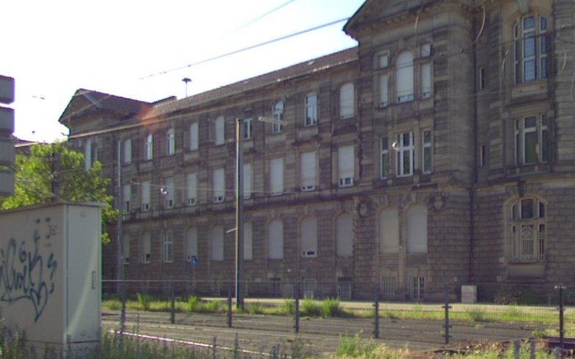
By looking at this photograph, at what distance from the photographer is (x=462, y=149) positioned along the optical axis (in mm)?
42284

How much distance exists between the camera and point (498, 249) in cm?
3993

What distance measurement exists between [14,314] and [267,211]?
44551 mm

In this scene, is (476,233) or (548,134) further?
(548,134)

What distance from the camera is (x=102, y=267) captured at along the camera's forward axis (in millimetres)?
9500

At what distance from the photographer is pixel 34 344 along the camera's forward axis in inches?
374

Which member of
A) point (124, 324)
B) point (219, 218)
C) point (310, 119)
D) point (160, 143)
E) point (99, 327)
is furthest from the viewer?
point (160, 143)

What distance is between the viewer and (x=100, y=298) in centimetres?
930

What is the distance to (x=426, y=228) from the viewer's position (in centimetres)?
4270

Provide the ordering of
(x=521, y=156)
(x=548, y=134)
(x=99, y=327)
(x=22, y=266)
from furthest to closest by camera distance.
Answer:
(x=548, y=134) > (x=521, y=156) > (x=22, y=266) > (x=99, y=327)

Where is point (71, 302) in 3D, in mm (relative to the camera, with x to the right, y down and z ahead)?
(-2603, 1452, 9057)

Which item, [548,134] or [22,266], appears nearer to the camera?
[22,266]

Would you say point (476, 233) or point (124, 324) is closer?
point (124, 324)

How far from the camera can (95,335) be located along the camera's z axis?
9206 mm

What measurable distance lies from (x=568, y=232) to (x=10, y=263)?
32.8m

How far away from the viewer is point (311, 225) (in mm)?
51427

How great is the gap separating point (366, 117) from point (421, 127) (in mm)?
4402

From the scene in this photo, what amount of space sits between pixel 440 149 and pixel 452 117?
1.92 meters

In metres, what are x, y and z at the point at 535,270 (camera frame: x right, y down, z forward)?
(13.32, 4.69, 38.19)

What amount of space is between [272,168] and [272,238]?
5070mm

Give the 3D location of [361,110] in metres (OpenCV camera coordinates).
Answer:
(4.74, -4.23, 47.12)

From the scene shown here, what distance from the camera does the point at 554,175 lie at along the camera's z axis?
124 ft

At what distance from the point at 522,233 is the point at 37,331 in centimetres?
3376
